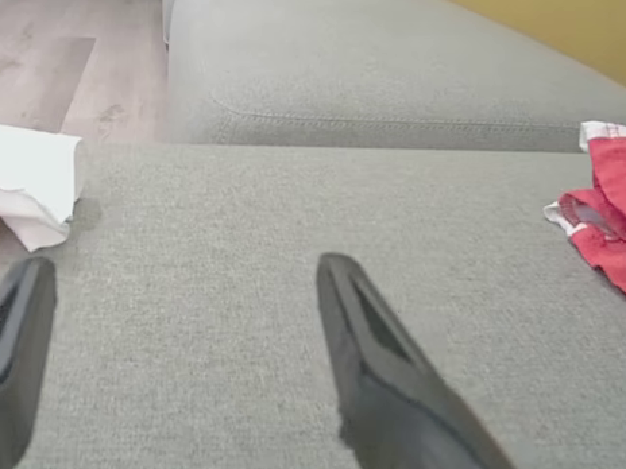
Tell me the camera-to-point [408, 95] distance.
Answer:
29.2 inches
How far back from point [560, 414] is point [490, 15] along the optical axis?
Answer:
43.8 inches
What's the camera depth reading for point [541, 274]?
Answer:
13.5 inches
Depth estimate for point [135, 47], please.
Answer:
89.6 inches
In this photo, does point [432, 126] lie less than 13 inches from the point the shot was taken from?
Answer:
no
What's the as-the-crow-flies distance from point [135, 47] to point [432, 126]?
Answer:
71.6 inches
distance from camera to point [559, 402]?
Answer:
10.5 inches
